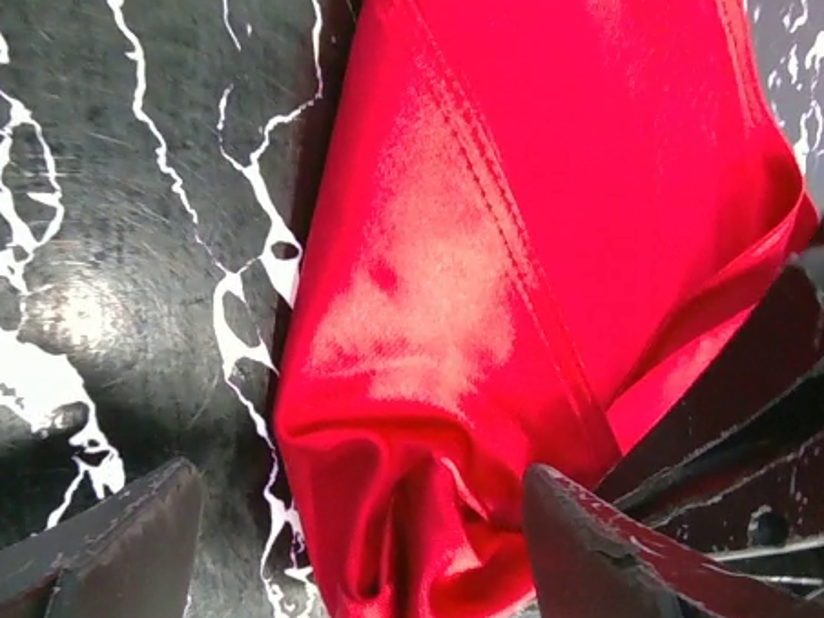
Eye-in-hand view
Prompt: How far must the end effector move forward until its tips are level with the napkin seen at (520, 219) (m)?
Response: about 0.088 metres

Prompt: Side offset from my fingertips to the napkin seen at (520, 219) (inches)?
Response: 1.7 inches right

